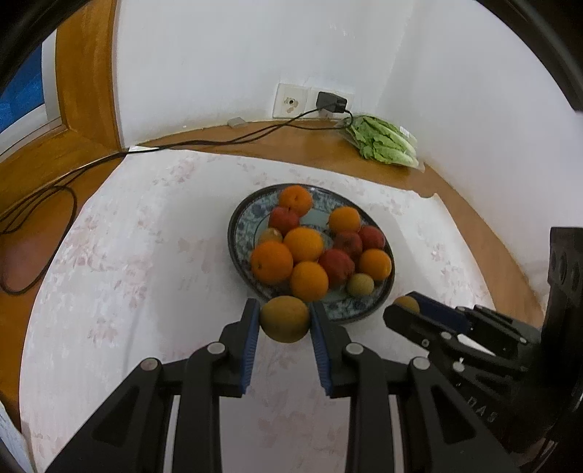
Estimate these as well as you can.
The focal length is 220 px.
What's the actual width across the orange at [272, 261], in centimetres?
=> 3 centimeters
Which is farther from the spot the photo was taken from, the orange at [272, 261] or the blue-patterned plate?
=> The blue-patterned plate
